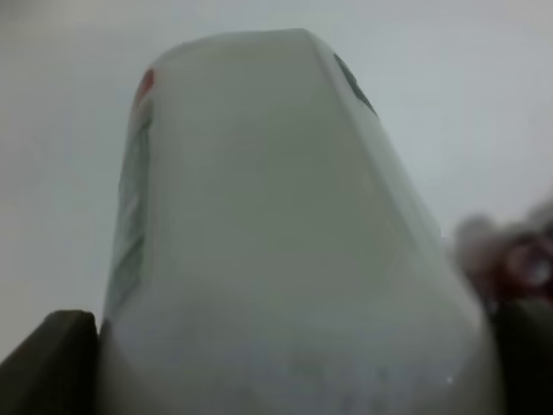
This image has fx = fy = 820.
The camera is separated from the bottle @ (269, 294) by 9.2 cm.
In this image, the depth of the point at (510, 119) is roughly 35.2 cm.
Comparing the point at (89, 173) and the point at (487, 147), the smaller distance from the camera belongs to the point at (89, 173).
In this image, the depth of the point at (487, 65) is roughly 33.8 cm.
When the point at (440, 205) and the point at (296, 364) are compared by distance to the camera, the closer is the point at (296, 364).
